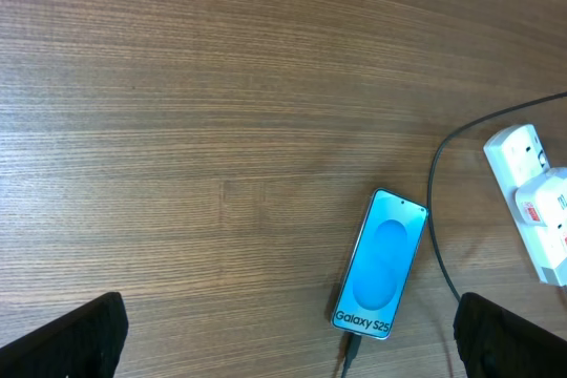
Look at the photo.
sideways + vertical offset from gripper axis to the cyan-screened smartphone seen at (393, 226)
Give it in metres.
Move the gripper 0.101 metres right and 0.115 metres down.
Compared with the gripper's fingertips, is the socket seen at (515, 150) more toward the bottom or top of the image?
The socket seen at (515, 150) is closer to the top edge than the gripper's fingertips.
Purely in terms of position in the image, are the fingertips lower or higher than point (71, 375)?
The fingertips are higher in the image.
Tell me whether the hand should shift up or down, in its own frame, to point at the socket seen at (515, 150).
To aim directly at the socket seen at (515, 150), the end effector must shift, in its own frame, down.
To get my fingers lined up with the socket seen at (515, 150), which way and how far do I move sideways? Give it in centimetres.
Maybe 24.5 centimetres right.
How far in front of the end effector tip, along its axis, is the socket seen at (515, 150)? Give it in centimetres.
28.6 centimetres along the approach axis.
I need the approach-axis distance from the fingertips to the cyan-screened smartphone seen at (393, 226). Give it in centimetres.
About 22.7 centimetres, forward only.
